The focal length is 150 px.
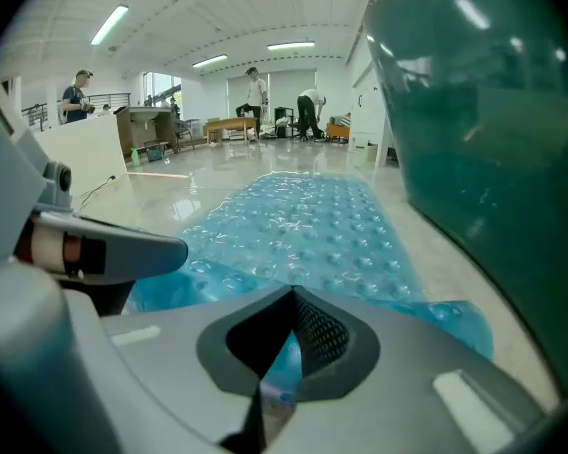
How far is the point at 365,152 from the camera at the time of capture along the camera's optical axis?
3.047ft

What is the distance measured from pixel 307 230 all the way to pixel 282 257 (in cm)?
7.5

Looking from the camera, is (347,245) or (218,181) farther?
(218,181)

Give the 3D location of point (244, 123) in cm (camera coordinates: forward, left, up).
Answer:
(201.4, 64.3, 160.8)

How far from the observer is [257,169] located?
2.166 feet

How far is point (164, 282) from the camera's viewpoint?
16.8 cm

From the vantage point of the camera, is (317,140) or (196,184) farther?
(317,140)

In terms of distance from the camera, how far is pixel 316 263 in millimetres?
197

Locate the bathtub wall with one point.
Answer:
[495,134]

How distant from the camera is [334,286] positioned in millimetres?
165

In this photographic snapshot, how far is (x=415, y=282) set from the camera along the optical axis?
0.495 ft

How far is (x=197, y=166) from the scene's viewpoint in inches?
32.45

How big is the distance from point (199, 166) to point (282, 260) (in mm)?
911

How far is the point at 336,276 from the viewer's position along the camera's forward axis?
6.94 inches

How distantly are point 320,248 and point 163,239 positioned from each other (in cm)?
19.1

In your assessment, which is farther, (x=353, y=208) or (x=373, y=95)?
(x=373, y=95)

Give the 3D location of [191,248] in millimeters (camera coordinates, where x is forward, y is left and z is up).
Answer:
(226, 150, -37)

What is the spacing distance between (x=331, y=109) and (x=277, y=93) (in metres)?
1.91

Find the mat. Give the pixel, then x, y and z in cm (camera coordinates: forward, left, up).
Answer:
(315, 224), at (27.4, -5.8, 0.4)
